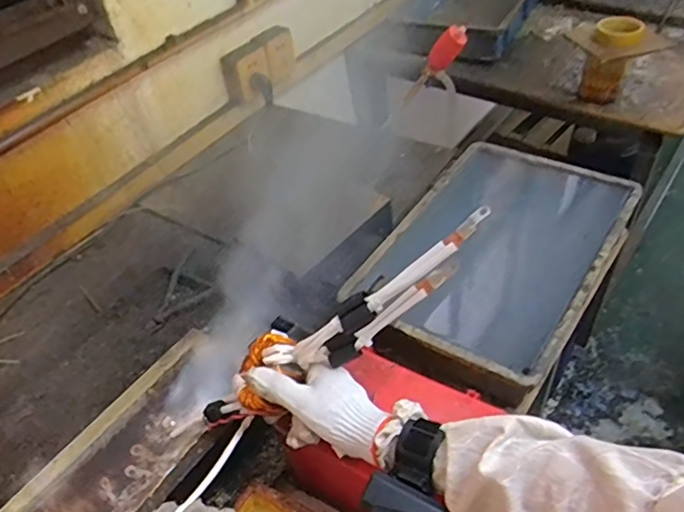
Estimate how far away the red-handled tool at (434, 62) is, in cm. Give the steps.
Edges: (451, 25), (404, 107)
Physical span across the line of sight ≈ 22.3 cm
Span in the image = √((451 - 404)² + (107 - 25)²) = 95 px
Focal length ≈ 560 px
Depth = focal length × physical span / span in the image = 560 × 22.3 / 95 = 131.5 cm
